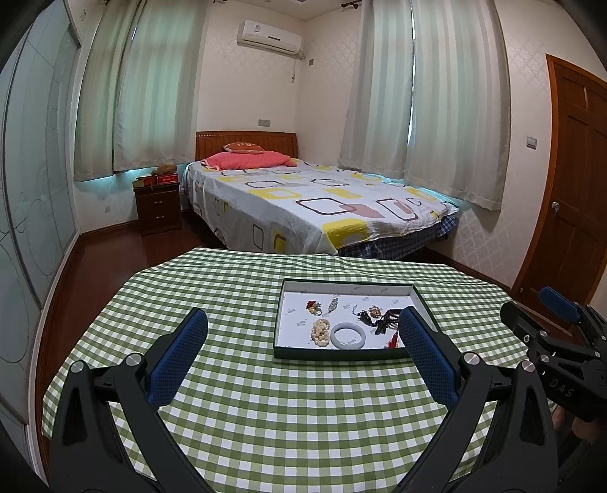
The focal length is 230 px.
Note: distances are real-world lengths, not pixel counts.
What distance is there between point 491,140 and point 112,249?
3209 millimetres

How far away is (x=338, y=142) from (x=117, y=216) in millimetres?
2578

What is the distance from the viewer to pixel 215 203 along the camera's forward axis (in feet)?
4.94

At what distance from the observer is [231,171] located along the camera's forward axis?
74.84 inches

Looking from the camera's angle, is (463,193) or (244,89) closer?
(463,193)

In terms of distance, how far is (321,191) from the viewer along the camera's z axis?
130.1 centimetres

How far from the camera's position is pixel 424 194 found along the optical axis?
1641 mm

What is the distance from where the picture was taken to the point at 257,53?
2129mm

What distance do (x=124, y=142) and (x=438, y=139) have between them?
2796 millimetres

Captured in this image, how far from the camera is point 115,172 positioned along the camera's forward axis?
1.65 meters

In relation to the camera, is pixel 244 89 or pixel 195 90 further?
pixel 244 89

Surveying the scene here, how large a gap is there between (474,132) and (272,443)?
198.8 cm

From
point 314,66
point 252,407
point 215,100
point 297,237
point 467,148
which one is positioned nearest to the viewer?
point 252,407

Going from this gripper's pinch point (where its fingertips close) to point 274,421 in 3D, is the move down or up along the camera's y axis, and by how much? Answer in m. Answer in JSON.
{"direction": "down", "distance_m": 0.216}

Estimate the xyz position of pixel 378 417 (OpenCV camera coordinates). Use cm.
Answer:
(11.1, 25.9, 26.6)

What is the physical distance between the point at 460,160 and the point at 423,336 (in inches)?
73.26

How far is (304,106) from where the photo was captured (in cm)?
269.6

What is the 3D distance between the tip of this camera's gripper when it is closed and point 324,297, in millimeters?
421

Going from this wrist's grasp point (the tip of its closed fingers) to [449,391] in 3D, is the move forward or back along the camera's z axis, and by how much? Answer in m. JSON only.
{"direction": "back", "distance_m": 0.072}

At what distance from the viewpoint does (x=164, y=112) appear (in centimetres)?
177.5

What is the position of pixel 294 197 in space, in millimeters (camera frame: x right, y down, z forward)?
(-45, -229, 1111)

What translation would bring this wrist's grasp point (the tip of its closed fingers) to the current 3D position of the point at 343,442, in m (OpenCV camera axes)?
(0.055, 0.236, 0.101)

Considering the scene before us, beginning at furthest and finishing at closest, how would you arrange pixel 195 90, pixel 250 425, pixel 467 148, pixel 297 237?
pixel 195 90 > pixel 467 148 > pixel 297 237 > pixel 250 425

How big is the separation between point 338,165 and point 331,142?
328 millimetres

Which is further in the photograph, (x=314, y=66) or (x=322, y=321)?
(x=314, y=66)

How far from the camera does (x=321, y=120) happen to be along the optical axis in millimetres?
2546

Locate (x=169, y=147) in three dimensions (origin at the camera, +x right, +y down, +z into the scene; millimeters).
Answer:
(-1379, -1000, 1967)
